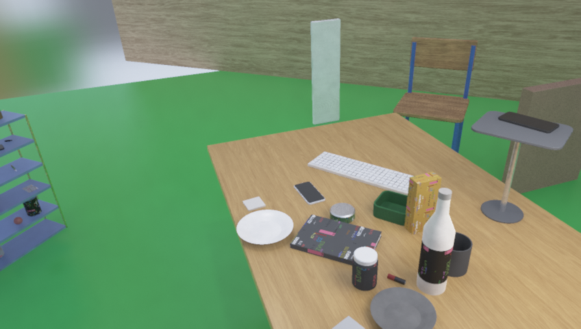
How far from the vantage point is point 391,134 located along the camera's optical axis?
2.005m

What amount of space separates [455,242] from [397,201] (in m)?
0.302

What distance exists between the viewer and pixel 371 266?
3.617ft

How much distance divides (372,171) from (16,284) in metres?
1.892

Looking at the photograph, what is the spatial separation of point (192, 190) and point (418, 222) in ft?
6.238

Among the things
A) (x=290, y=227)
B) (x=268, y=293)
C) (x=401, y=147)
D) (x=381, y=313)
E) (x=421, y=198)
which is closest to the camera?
(x=381, y=313)

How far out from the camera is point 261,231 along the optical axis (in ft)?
4.561

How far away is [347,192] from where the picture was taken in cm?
158.1

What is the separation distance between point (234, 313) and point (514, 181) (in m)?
1.867

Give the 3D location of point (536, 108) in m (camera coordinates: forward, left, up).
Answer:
(2.402, -1.393, 0.316)

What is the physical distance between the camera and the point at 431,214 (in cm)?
133.5

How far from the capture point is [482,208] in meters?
1.442

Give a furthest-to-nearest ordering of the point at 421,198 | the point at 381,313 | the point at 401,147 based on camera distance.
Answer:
the point at 401,147
the point at 421,198
the point at 381,313

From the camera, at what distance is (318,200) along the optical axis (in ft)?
5.010

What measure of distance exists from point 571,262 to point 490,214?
266 millimetres

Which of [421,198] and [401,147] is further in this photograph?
[401,147]

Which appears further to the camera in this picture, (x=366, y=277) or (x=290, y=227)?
(x=290, y=227)

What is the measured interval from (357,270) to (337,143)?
91.1cm

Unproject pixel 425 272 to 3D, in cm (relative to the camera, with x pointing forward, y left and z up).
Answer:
(110.2, -34.9, -28.0)

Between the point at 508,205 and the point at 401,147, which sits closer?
the point at 508,205

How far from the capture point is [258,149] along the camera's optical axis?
6.342ft

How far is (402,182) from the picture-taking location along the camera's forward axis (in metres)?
1.591

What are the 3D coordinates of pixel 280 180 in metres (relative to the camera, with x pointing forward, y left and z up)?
(1.678, 0.039, -0.064)
